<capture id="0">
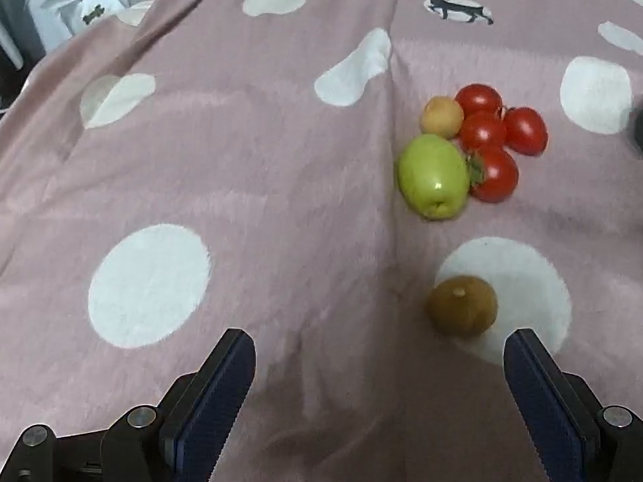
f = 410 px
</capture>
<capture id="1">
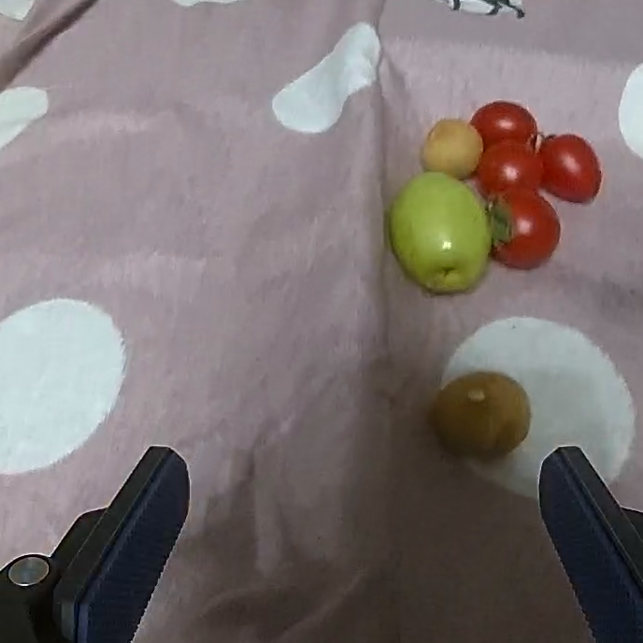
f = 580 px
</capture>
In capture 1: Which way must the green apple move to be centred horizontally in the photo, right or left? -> Left
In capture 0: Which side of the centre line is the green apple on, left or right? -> Right
